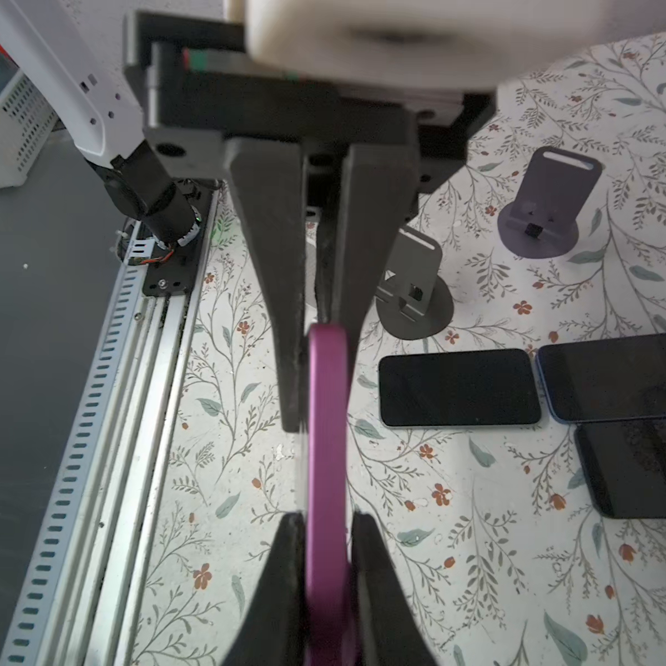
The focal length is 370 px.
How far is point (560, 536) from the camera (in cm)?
30.2
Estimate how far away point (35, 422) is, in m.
0.45
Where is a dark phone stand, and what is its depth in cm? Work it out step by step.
Pixel: (538, 218)
Opposite edges: (527, 258), (565, 150)
Span in the image = sqrt((565 - 527)^2 + (258 - 150)^2) = 114 px
Physical span ≈ 11.5 cm
Depth = focal length * physical span / span in the image = 370 * 11.5 / 114 = 37.3 cm
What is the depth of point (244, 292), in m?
0.47
